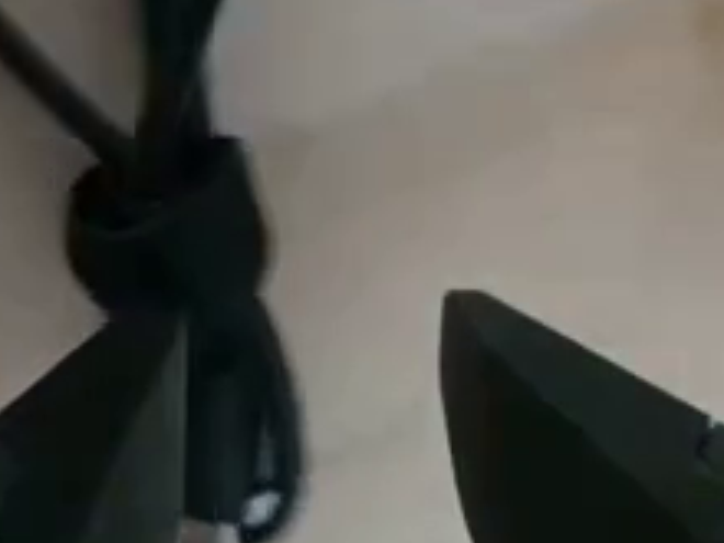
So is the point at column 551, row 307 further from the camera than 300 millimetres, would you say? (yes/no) no
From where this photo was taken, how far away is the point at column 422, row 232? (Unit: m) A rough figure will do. 0.14 metres
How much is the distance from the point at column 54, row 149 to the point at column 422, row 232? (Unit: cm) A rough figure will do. 5 centimetres
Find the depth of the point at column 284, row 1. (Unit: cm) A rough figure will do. 12 centimetres
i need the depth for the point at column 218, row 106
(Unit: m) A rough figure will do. 0.12 metres
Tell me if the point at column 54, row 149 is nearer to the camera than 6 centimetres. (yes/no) no
